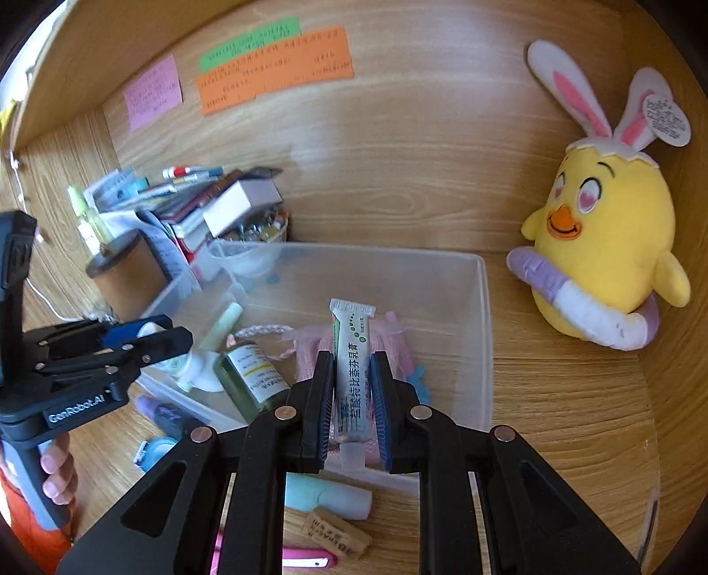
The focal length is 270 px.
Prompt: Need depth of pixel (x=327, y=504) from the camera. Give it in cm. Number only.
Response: 12.8

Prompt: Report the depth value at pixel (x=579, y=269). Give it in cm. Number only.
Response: 14.1

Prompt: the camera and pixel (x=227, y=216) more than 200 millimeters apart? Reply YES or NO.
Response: YES

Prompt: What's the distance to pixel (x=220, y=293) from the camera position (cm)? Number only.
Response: 27.2

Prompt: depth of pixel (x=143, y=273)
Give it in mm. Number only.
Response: 254

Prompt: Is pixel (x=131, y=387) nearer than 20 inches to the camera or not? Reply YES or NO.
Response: YES

